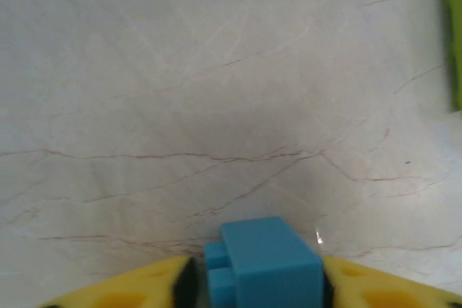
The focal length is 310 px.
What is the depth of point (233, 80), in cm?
8.9
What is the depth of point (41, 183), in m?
0.082
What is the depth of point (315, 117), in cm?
9.6
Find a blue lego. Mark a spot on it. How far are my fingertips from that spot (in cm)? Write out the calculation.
Where the fingertips would meet: at (253, 272), depth ~ 9.3 cm
Blue lego: at (265, 274), depth ~ 6.5 cm
Forward = object depth - fingertip depth = 6.5 - 9.3 = -2.8 cm
Right of the fingertips ~ 0.2 cm
Down from the fingertips ~ -1.0 cm
Total distance = sqrt(forward**2 + right**2 + down**2) = sqrt((-2.8)**2 + 0.2**2 + (-1.0)**2) = 3.0 cm
